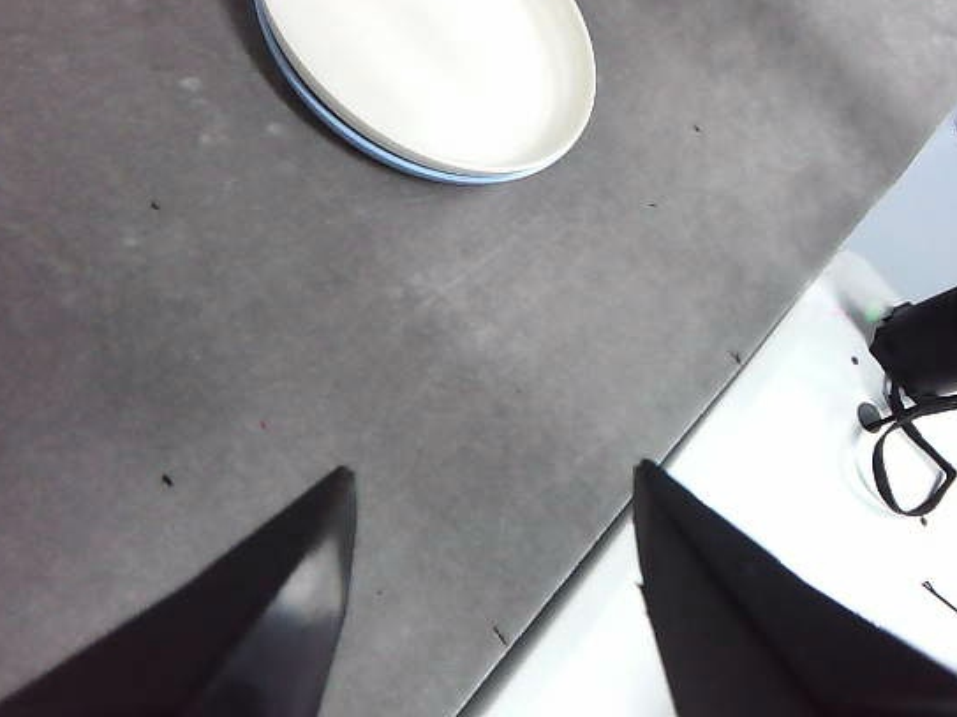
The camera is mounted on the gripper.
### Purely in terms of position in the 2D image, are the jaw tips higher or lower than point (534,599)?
higher

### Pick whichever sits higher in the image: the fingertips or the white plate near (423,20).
the white plate near (423,20)

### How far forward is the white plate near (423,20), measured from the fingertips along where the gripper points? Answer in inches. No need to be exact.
15

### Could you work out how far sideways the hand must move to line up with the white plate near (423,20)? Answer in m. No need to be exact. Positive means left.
+0.04

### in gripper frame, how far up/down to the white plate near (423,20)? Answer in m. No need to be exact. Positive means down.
-0.06

